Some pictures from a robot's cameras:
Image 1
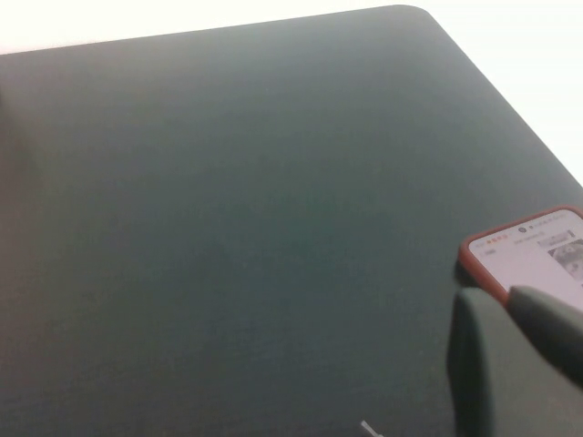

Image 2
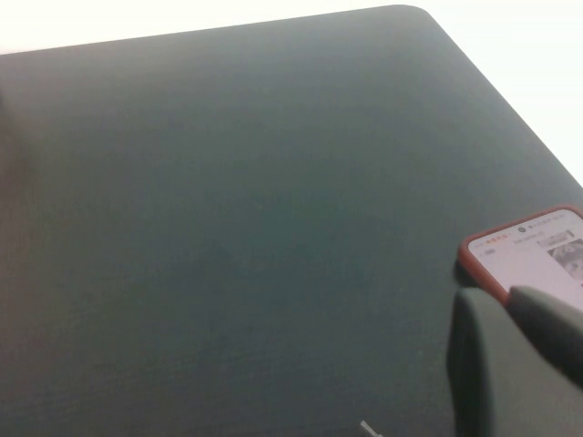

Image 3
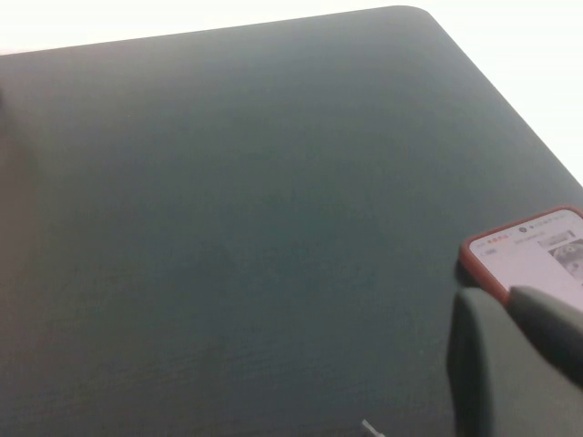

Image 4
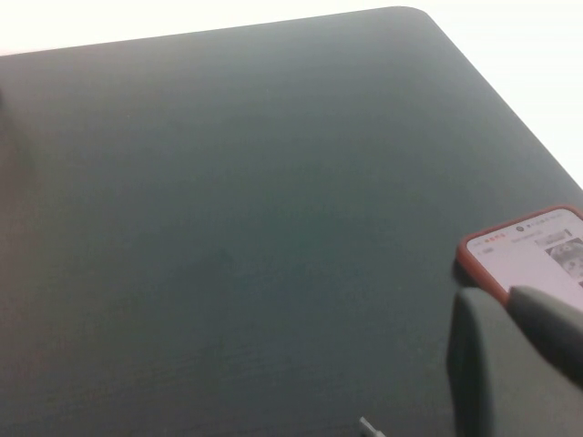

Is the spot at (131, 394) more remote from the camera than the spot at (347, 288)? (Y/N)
N.
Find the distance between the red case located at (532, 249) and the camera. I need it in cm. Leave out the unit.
33.9
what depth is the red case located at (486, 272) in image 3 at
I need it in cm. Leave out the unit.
32.4
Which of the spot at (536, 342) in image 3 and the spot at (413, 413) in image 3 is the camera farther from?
spot at (413, 413) in image 3
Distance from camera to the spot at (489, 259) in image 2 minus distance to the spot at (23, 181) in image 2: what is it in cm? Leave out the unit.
-7.9
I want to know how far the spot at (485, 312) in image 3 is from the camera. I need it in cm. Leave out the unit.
10.6
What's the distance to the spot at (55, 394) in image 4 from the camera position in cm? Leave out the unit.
27.9
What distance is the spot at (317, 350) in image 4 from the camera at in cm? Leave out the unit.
29.4
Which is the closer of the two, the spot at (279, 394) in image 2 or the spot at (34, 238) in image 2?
spot at (279, 394) in image 2
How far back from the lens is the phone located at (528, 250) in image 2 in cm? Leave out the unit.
33.7
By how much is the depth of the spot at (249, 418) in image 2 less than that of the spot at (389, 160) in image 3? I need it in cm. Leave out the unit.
15.3
